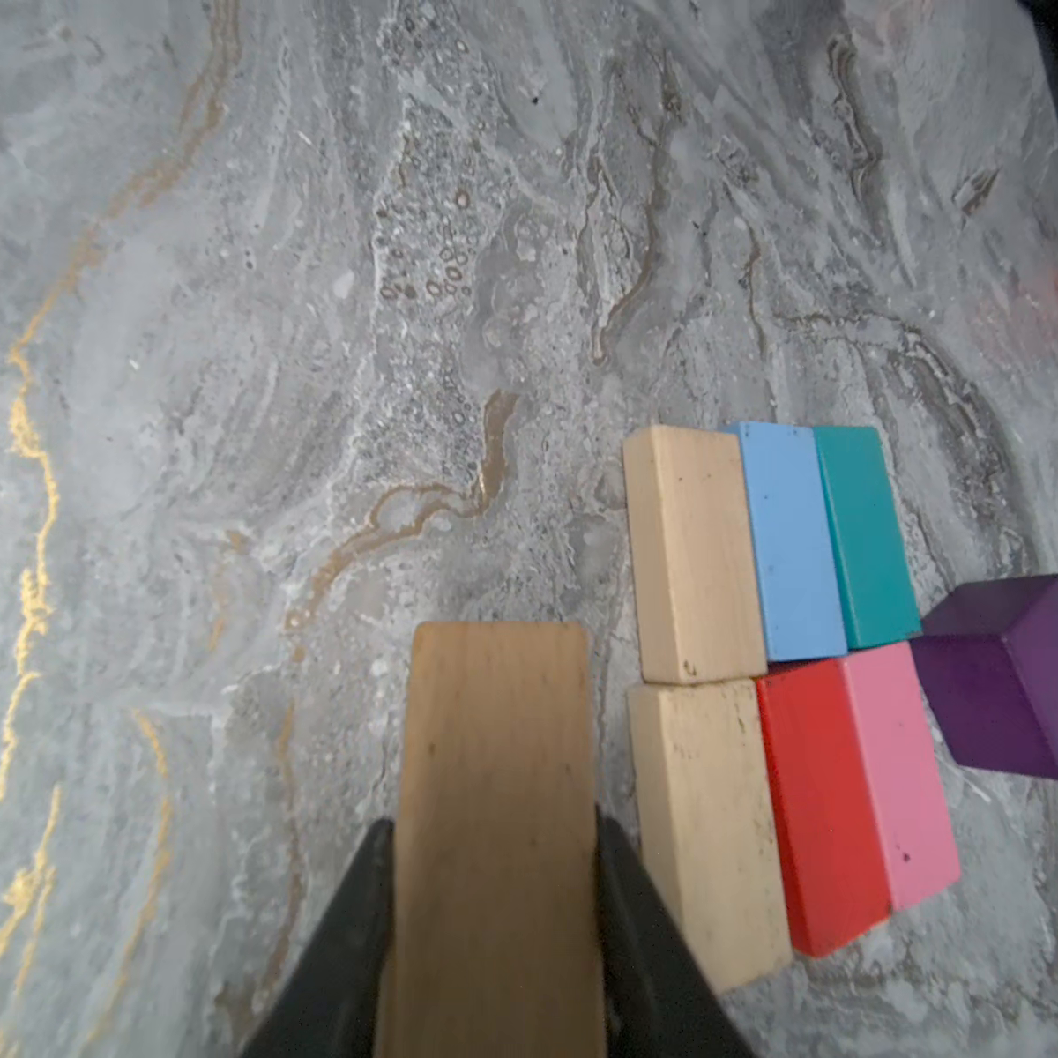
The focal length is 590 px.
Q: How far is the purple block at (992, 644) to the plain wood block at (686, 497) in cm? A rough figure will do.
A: 11
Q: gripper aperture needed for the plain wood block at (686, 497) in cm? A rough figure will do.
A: 3
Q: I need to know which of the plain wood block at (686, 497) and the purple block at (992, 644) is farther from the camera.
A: purple block
